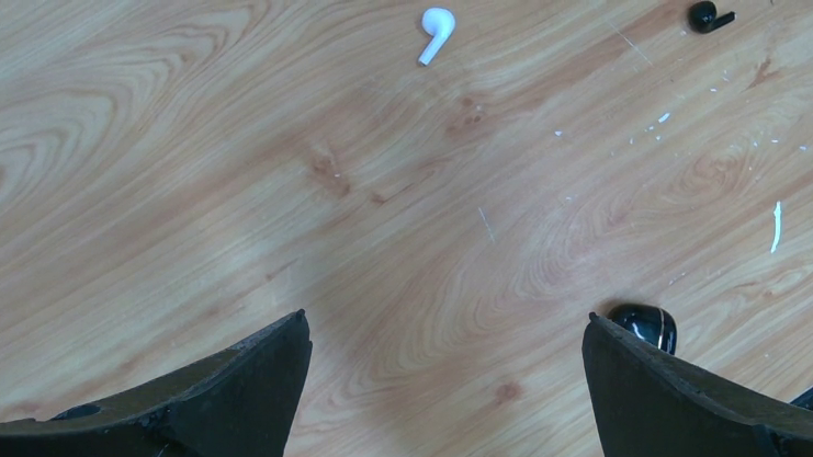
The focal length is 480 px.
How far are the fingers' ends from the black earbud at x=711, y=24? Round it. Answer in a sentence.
The black earbud at x=711, y=24 lies roughly 28 cm from the fingertips.
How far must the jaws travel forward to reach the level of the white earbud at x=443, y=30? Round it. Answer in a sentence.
Measured along the approach axis, the fingertips are short of the white earbud at x=443, y=30 by 19 cm.
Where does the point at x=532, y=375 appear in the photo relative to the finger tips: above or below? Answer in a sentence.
In the photo, the point at x=532, y=375 is below the finger tips.
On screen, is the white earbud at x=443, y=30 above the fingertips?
Yes.
